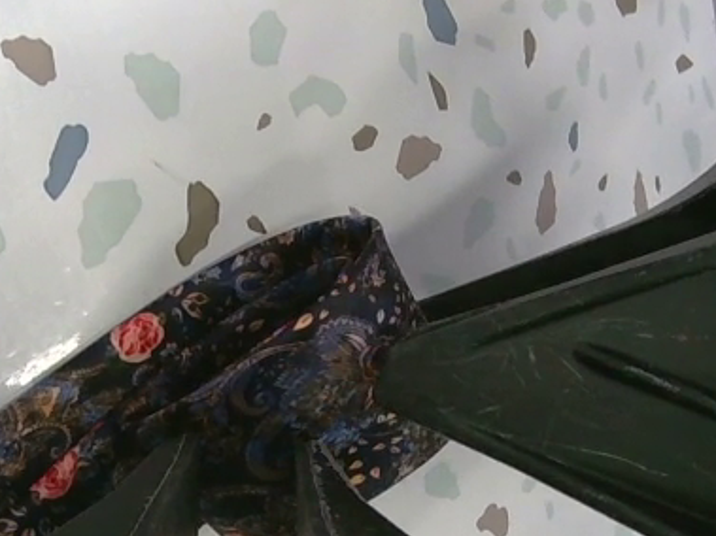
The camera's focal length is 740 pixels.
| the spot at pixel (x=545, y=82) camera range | 27.4 cm. |
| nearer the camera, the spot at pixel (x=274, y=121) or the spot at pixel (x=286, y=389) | The spot at pixel (x=286, y=389). |
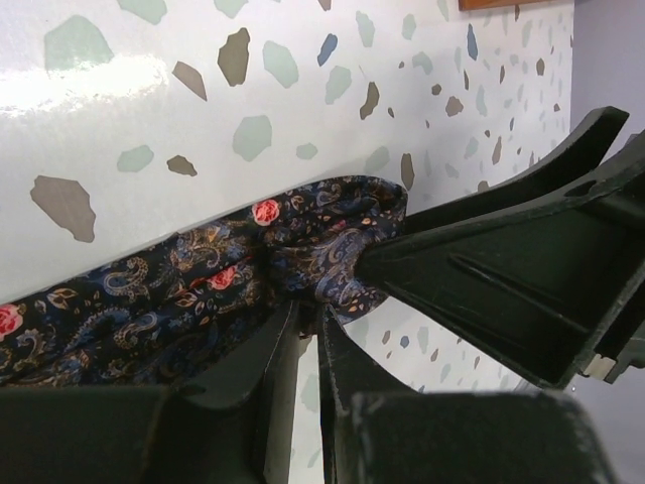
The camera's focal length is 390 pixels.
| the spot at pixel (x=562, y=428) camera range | 3.2 cm. |
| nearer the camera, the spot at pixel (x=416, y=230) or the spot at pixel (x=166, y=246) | The spot at pixel (x=166, y=246). |
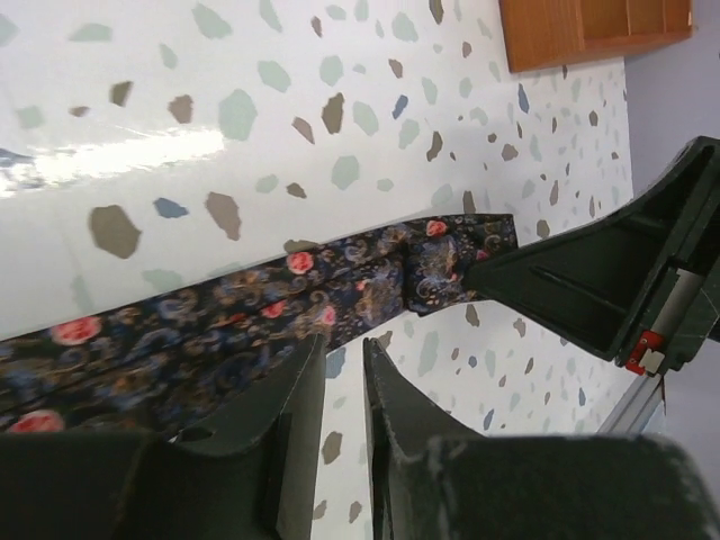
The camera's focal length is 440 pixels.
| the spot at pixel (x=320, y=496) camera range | 21.5 cm. |
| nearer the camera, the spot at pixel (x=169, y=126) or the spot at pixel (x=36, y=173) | The spot at pixel (x=36, y=173). |
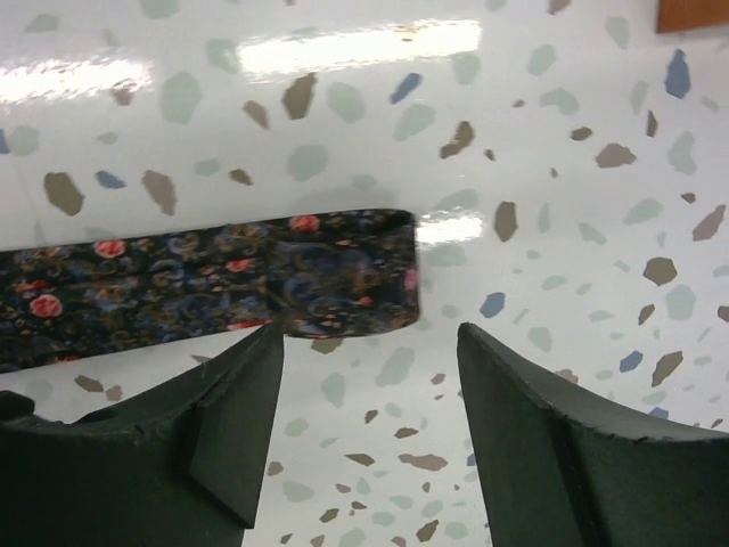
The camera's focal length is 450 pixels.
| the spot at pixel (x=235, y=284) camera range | 20.6 cm. |
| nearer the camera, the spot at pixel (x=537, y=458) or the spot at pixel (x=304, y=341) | The spot at pixel (x=537, y=458). |
